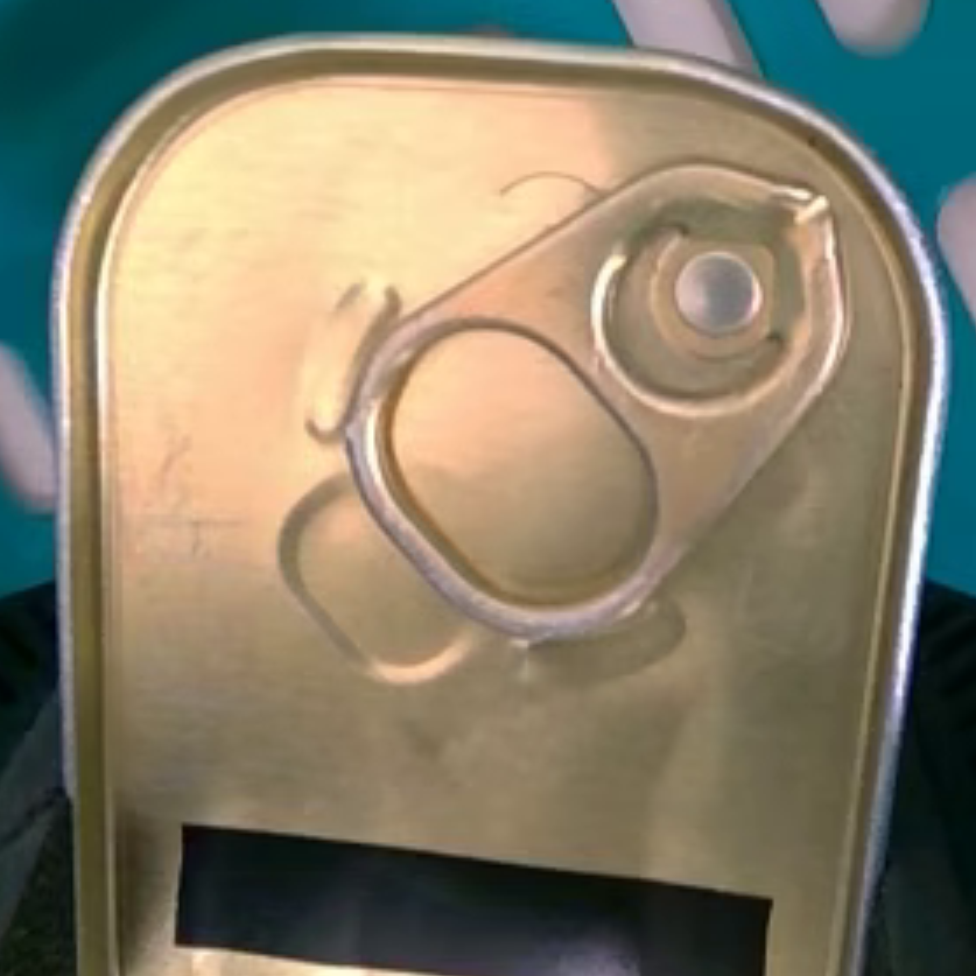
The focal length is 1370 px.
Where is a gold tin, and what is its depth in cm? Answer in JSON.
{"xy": [481, 736], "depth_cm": 9.5}
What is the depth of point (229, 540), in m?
0.095
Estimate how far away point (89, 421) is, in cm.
9.4
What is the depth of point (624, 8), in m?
0.142
